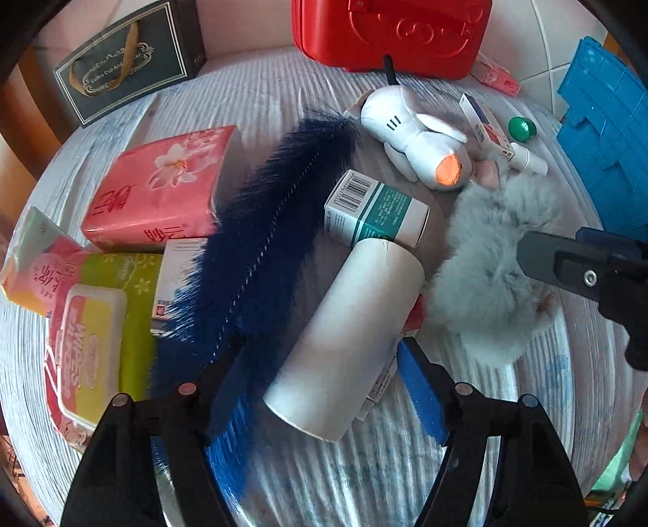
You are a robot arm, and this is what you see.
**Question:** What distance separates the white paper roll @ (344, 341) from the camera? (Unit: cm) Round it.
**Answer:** About 11 centimeters

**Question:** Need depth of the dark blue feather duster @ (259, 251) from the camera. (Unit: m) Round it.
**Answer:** About 0.14 meters

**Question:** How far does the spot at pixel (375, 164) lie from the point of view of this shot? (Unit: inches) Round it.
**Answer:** About 8 inches

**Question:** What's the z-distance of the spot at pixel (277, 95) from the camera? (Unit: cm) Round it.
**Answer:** About 25 centimeters

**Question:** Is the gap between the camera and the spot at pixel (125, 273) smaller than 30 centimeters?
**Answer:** Yes

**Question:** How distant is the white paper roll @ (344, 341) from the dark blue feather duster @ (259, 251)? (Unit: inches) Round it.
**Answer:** About 3 inches

